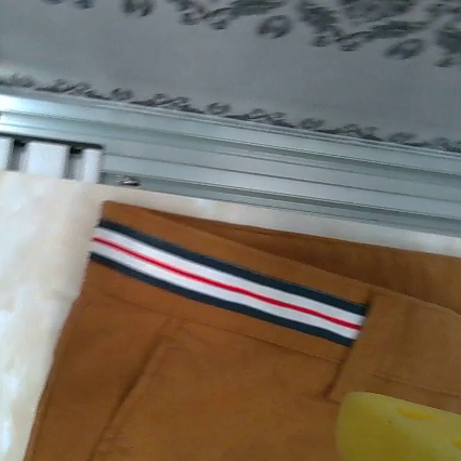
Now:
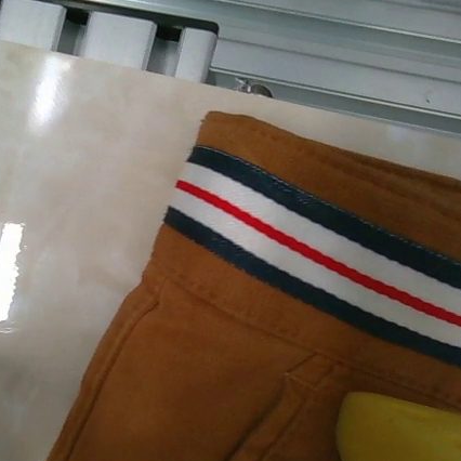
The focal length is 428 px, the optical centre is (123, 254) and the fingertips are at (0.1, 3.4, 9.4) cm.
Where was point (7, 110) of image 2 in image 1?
out of view
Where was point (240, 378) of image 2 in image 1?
[140, 335]
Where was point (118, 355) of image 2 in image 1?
[73, 334]
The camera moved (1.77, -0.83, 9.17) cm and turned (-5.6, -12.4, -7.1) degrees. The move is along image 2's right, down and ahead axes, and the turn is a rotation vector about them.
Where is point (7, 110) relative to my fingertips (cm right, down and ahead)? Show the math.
In image 1: out of view, so can't triangulate
Estimated depth ≈ 12.1 cm
Right of the camera = (x − centre x) × depth / focal length = (7 − 123) × 12.1 / 428 = -3.3 cm
Down from the camera = (y − centre y) × depth / focal length = (110 − 254) × 12.1 / 428 = -4.1 cm
From the fingertips = (right, down, depth) − fingertips = (-3.3, -4.1, 12.1) − (0.1, 3.4, 9.4) = (-3.4, -7.5, 2.7) cm
Between the fingers? no
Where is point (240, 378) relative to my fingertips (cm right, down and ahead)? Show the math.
In image 1: (140, 335)
Lens distortion: small
Without the rotation = (140, 335) rotated by (5.6, 12.4, 7.1) degrees = (226, 301)
Disparity in y = 301 − 378 = -77 px
Pixels from centre = 301 − 254 = 47 px
Depth = (focal length × move down − pixels from centre × move ahead) / disparity = (428 × (-0.83) − 47 × 9.17) / (-77) = (-355.24 − 430.99) / (-77) = -786.23 / (-77) = 10.2 cm
Right of the camera = (x − centre x) × depth / focal length = (240 − 123) × 10.2 / 428 = 2.8 cm
Down from the camera = (y − centre y) × depth / focal length = (378 − 254) × 10.2 / 428 = 3.0 cm
From the fingertips = (right, down, depth) − fingertips = (2.8, 3.0, 10.2) − (0.1, 3.4, 9.4) = (2.7, -0.4, 0.8) cm
Between the fingers? maybe
